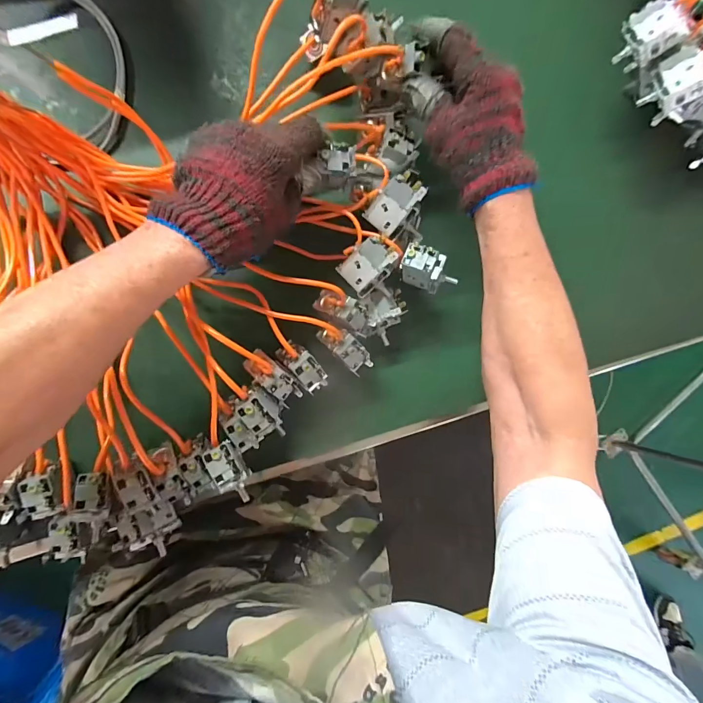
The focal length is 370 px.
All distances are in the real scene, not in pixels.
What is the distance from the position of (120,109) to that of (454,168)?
284 mm

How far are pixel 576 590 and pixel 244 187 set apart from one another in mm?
336

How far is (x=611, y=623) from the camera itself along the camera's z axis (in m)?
0.204

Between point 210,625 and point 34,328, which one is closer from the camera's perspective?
point 34,328

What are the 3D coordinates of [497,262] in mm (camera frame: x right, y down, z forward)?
(126, -77, 323)

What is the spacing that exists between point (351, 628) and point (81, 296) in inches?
10.50

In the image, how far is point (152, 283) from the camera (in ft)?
0.830

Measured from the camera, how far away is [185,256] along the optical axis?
0.261 meters

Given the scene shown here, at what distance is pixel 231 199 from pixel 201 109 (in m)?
0.204

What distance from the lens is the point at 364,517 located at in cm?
48.3

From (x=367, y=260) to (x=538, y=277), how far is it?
0.147 meters

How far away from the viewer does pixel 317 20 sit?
1.058 feet

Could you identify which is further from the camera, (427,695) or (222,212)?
(222,212)

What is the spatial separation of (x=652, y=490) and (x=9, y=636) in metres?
1.741

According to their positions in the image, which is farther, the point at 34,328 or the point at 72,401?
the point at 72,401

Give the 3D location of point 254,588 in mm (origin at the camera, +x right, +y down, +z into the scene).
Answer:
(-97, 236, 374)

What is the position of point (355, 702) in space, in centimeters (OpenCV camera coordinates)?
(0.2, 18.4, 19.6)

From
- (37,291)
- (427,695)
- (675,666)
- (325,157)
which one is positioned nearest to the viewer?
(427,695)

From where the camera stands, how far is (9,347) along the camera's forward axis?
0.205m

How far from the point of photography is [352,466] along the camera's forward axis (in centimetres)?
48.6

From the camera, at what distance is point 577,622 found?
0.204m

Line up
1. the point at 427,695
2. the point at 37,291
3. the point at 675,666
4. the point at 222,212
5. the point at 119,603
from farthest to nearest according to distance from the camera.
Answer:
the point at 675,666, the point at 119,603, the point at 222,212, the point at 37,291, the point at 427,695

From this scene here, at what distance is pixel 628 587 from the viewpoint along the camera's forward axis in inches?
8.66
